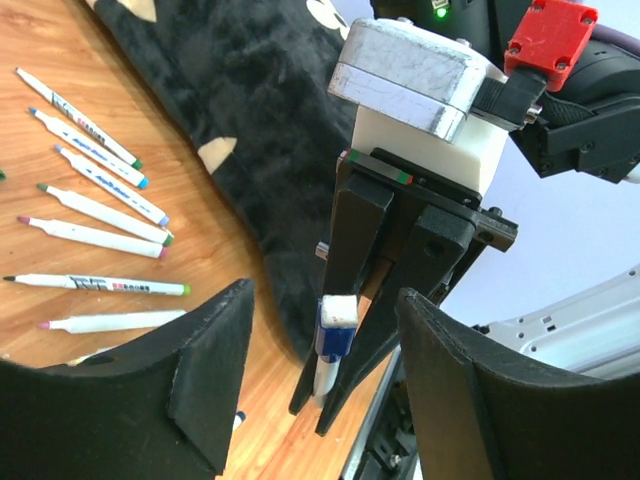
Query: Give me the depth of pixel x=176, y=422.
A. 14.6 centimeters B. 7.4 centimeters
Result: B.
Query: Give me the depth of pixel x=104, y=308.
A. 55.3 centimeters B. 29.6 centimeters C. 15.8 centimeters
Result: B.
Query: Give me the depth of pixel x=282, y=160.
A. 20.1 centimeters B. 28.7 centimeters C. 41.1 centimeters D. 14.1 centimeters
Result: C.
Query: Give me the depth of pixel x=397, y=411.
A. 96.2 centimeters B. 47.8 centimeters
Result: B.
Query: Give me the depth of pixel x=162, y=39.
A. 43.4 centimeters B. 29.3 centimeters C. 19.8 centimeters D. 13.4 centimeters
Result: A.
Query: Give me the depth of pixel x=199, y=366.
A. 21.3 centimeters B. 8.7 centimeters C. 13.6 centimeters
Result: B.
